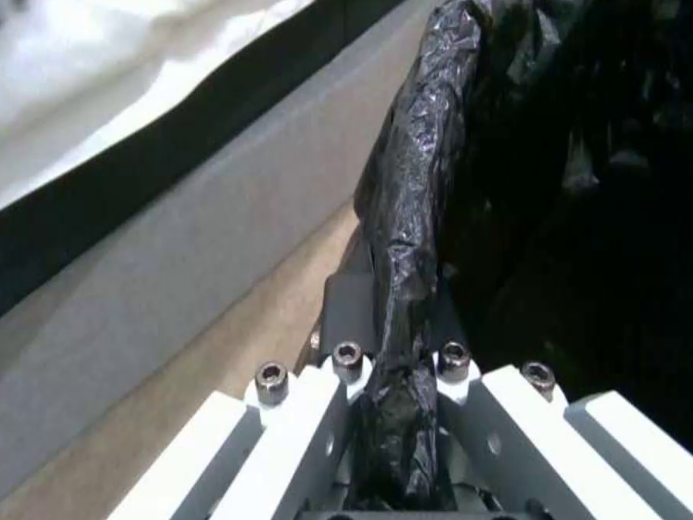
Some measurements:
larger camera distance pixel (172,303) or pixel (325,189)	pixel (325,189)
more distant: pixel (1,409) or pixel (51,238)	pixel (1,409)
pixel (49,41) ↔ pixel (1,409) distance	28.9 centimeters
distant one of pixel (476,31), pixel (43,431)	pixel (43,431)
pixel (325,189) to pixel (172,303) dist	26.3 centimeters
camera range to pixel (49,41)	20.5 centimeters
